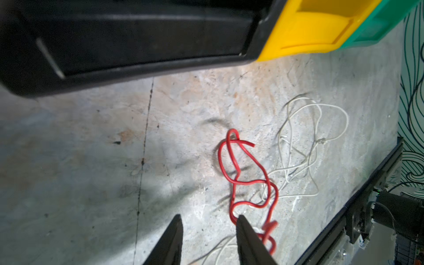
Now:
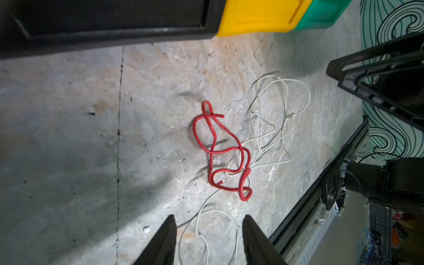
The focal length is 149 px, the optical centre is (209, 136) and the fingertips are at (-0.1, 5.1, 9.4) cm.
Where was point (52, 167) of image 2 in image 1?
[74, 199]
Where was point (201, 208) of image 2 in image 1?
[220, 241]
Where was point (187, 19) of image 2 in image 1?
[227, 47]
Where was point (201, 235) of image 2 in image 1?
out of view
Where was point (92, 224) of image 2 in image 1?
[108, 259]
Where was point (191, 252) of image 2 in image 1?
out of view
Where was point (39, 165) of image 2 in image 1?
[61, 197]
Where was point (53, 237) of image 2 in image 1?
out of view
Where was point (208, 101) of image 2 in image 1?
[235, 128]
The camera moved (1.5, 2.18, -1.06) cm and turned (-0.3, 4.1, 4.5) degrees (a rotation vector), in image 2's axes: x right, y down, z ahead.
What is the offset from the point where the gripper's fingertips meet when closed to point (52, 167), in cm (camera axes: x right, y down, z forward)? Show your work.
Match in image 1: (74, 199)
Lens distortion: small
Corrected for the turn = (74, 199) rotated by (0.3, -4.1, -4.5) degrees = (59, 214)
Disparity in y = 214 - 167 = 47 px
Pixels from centre = 214 - 136 = 78 px
Depth = (focal length × move down - pixels from centre × move ahead) / disparity = (149 × 2.18 - 78 × (-1.06)) / 47 = (324.82 - (-82.68)) / 47 = 407.5 / 47 = 8.7 cm
Right of the camera = (x - centre x) × depth / focal length = (52 - 209) × 8.7 / 149 = -9.2 cm
Down from the camera = (y - centre y) × depth / focal length = (167 - 136) × 8.7 / 149 = 1.8 cm
Offset = (right, down, depth) - fingertips = (-9.2, 1.8, 8.7) - (-0.1, 5.1, 9.4) = (-9.1, -3.3, -0.7) cm
Is that point where the fingertips would close? no
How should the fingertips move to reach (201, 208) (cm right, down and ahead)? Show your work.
Match in image 1: (220, 241)
Lens distortion: small
Corrected for the turn = (220, 241) rotated by (0.3, -4.1, -4.5) degrees = (217, 239)
Disparity in y = 239 - 208 = 31 px
Pixels from centre = 239 - 136 = 103 px
Depth = (focal length × move down - pixels from centre × move ahead) / disparity = (149 × 2.18 - 103 × (-1.06)) / 31 = (324.82 - (-109.18)) / 31 = 434 / 31 = 14.0 cm
Right of the camera ≈ -0.7 cm
Down from the camera ≈ 6.4 cm
Offset = (right, down, depth) - fingertips = (-0.7, 6.4, 14.0) - (-0.1, 5.1, 9.4) = (-0.6, 1.3, 4.6) cm
Is that point where the fingertips would close? no
